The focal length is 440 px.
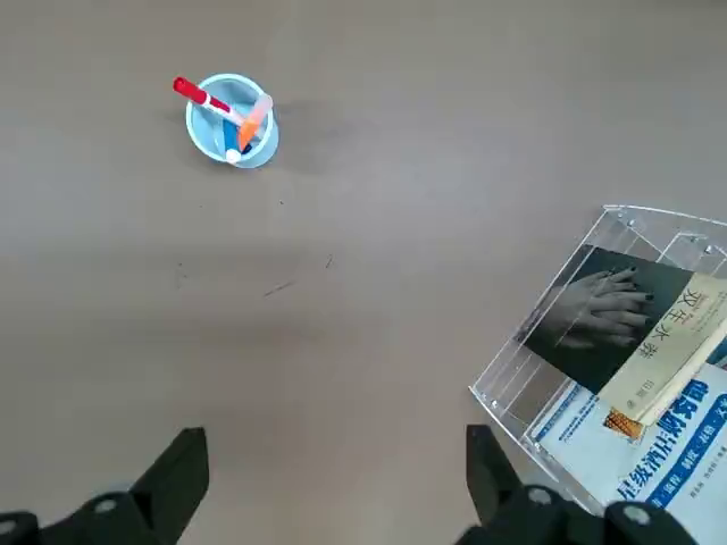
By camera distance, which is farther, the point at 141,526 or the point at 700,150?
the point at 700,150

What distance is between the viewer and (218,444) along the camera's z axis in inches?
23.87

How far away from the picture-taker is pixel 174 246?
22.37 inches

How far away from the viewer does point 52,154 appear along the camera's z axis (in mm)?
545

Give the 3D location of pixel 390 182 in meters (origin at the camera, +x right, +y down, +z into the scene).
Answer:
(0.033, -0.121, 0.575)

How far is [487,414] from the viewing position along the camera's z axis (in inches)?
24.65

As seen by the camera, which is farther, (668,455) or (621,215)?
(621,215)

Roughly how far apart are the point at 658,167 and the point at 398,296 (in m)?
0.396

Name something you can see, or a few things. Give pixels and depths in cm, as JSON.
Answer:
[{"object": "book", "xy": [601, 312], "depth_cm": 51.7}, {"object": "long three-layer storage rack", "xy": [535, 375], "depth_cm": 62.2}]

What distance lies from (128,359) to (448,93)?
54.6 cm

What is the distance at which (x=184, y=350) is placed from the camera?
0.586 metres

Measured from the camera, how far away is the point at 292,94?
55.3 cm

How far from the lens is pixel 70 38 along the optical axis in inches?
20.84

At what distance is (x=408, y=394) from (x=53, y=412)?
1.573 feet

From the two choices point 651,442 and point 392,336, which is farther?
point 392,336

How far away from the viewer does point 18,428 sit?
585 mm

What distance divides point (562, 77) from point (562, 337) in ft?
1.107

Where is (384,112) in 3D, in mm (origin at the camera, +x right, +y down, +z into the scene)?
(25, -207, 563)
